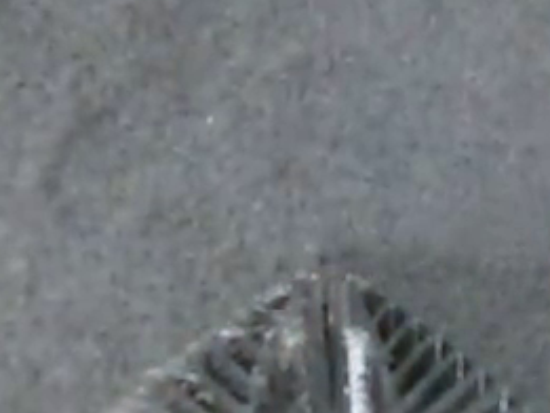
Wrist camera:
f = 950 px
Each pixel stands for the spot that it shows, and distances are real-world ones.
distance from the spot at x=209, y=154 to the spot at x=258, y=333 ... 2.6 cm
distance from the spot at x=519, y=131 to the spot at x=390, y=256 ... 2.4 cm
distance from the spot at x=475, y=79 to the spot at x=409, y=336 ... 3.6 cm
